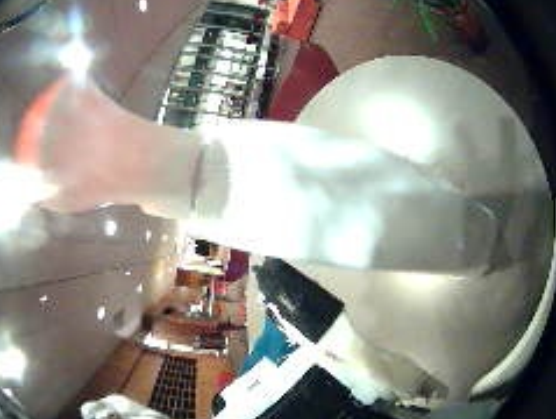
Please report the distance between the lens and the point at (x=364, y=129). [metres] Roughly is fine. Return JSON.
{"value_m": 0.28}
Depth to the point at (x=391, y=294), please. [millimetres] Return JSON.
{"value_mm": 187}
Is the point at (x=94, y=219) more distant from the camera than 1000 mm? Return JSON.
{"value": true}
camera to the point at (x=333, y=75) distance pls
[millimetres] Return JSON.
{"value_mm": 626}
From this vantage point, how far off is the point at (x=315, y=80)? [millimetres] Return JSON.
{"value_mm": 660}
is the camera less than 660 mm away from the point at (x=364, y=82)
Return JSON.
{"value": true}
